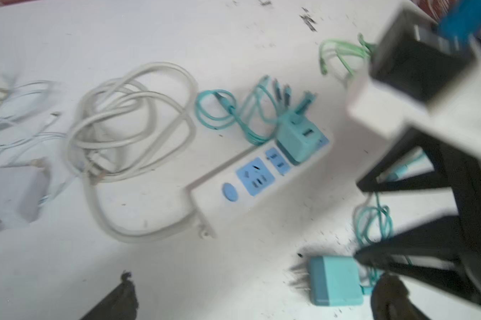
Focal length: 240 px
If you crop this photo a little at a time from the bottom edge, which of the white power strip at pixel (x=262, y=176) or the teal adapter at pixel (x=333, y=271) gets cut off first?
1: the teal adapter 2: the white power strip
1
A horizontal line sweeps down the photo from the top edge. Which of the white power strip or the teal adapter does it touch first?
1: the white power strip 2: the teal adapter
1
